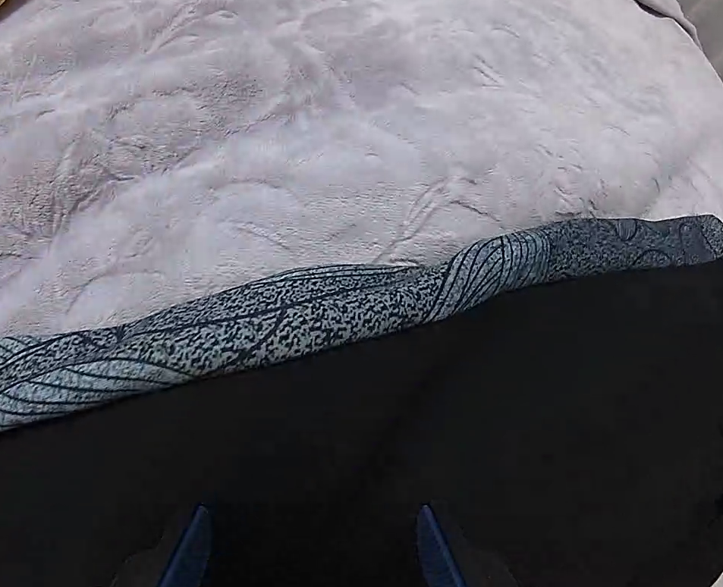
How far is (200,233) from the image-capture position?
0.157 metres

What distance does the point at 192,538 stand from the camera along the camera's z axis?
0.086 m

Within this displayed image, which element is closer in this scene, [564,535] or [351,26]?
[564,535]

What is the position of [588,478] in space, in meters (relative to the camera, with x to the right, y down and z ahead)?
(0.082, 0.061, 0.142)

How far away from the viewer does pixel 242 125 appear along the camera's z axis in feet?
0.591

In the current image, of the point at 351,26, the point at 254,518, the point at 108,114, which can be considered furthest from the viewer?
the point at 351,26

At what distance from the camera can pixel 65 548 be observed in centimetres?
10.0

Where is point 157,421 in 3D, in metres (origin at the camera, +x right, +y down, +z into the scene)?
(-0.063, 0.038, 0.130)

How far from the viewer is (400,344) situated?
16.5cm

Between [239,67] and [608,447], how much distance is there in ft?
0.721

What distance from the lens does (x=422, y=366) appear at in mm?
161

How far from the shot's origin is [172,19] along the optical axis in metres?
0.197

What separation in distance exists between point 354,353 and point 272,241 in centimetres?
4.9

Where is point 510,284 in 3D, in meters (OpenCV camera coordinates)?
(0.064, -0.006, 0.194)

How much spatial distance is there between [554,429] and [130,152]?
0.190m

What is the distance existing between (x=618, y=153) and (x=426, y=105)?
140 millimetres

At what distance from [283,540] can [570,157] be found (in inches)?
9.55

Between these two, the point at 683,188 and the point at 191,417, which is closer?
the point at 191,417

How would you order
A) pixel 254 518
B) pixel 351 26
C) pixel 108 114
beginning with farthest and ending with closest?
1. pixel 351 26
2. pixel 108 114
3. pixel 254 518

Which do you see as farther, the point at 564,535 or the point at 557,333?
the point at 557,333

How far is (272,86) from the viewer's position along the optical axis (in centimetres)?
19.3

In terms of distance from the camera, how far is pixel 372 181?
19.1 centimetres

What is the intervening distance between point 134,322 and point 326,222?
7.8cm
